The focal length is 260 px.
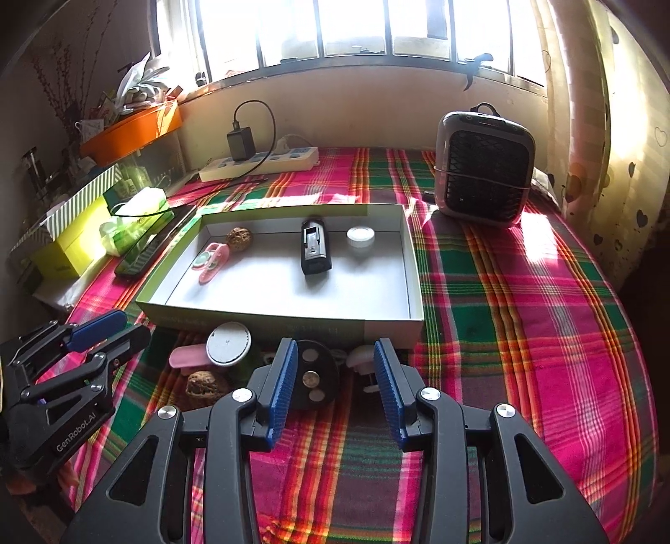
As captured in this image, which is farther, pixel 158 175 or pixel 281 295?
pixel 158 175

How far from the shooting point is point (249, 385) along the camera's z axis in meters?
0.08

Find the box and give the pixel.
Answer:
(411, 270)

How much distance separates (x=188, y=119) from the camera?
479 mm

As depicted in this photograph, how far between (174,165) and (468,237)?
653 mm

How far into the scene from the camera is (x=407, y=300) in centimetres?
20.4

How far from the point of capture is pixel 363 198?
33.8cm

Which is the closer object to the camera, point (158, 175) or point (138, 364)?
point (138, 364)

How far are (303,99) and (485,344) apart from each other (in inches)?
21.56

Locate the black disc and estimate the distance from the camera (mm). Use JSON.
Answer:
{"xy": [312, 379], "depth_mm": 142}

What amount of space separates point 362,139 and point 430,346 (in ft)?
1.58

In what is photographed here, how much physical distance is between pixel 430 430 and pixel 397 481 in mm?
86

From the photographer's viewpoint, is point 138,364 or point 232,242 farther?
point 232,242

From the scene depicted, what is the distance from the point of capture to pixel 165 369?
0.578 feet

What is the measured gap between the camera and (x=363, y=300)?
209mm

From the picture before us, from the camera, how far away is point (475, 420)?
0.07m

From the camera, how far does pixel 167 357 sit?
0.603ft

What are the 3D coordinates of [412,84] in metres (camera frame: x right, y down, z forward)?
(0.160, -0.396, 0.389)

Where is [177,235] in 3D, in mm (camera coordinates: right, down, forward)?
(-227, -66, 324)
